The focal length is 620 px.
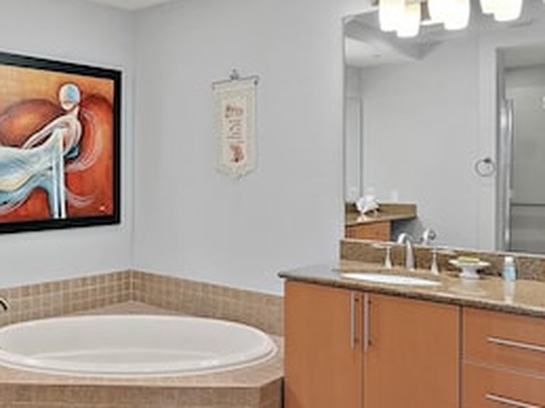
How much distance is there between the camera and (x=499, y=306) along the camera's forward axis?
2345 millimetres

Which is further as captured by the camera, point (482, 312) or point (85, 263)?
point (85, 263)

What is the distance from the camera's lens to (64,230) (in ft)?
12.0

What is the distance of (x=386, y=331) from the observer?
2592 millimetres

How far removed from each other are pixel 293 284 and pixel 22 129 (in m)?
1.78

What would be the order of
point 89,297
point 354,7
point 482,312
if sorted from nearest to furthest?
point 482,312
point 354,7
point 89,297

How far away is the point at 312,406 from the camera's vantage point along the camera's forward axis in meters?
2.78

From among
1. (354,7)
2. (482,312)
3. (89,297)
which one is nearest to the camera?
(482,312)

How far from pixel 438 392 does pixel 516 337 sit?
35 centimetres

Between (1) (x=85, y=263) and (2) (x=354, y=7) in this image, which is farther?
(1) (x=85, y=263)

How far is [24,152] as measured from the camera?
11.1ft

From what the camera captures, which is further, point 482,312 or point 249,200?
point 249,200

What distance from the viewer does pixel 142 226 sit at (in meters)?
4.09

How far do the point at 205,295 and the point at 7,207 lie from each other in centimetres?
130

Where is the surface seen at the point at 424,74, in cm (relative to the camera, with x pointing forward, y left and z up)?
(309, -67, 61)

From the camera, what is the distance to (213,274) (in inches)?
149

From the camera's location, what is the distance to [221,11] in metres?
3.65

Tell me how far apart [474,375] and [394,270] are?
73 cm

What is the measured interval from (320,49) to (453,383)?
5.66 ft

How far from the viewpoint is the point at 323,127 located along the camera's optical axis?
3.32 metres

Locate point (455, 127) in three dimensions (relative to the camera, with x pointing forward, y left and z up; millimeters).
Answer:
(3012, -778, 350)

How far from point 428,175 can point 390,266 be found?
0.45m

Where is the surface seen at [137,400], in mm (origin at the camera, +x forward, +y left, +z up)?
(2594, 578, -833)
